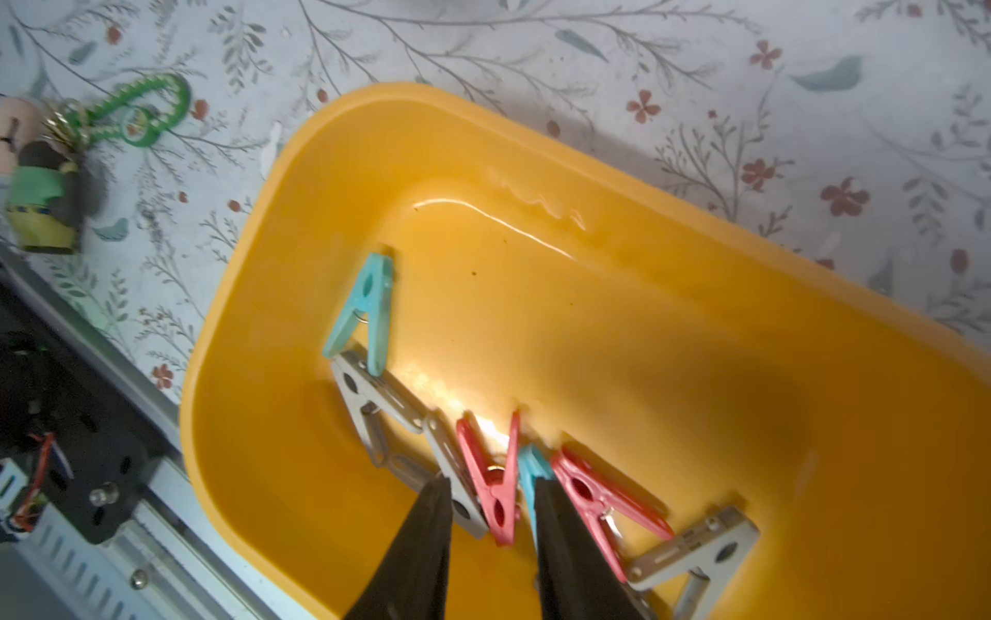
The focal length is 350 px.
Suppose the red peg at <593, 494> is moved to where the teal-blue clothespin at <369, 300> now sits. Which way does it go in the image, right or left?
left
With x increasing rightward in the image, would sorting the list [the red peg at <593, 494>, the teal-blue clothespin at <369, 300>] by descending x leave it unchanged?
yes
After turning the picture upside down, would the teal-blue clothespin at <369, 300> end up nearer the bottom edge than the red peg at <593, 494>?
yes
